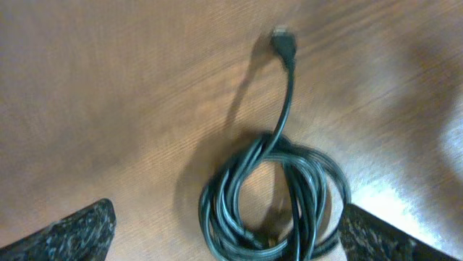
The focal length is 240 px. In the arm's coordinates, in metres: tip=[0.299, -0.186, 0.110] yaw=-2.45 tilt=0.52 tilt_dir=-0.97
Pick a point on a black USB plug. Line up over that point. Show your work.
Black USB plug: at (283, 38)
Spot straight below the gripper: (224, 178)
Error right in the image ≈ 0.057 m
Error up in the image ≈ 0.130 m
Image right, in the arm's axes = (cos(yaw), sin(yaw)) = (cos(-2.45), sin(-2.45)) = (-0.770, -0.638)
Image up, in the arm's axes = (-sin(yaw), cos(yaw)) = (0.638, -0.770)
Move = error right × image right + error up × image up = 0.057 × (-0.770, -0.638) + 0.130 × (0.638, -0.770) = (0.039, -0.136) m
Target = tip + move = (0.299, -0.186) + (0.039, -0.136) = (0.338, -0.322) m
Length of the move = √(0.039² + (-0.136)²) = 0.141 m
Lined up already (within 0.02 m)? 0.141 ≥ 0.02, so no
